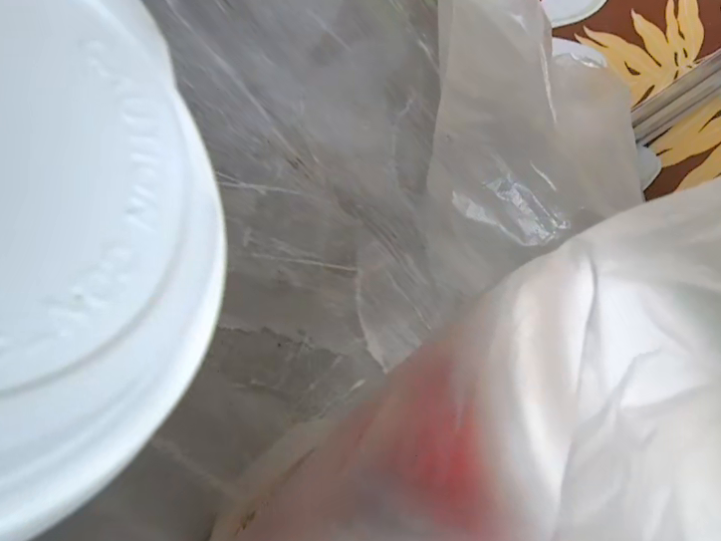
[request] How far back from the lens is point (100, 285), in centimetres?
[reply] The camera is 8.4 centimetres from point (100, 285).
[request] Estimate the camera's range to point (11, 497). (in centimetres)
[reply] It's about 7.6 centimetres away.
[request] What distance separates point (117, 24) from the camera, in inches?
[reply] It's roughly 3.9 inches from the lens.
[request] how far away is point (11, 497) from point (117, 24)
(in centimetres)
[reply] They're about 5.5 centimetres apart.
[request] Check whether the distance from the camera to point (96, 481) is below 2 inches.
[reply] No
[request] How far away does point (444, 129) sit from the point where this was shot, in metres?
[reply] Looks like 0.439 metres.
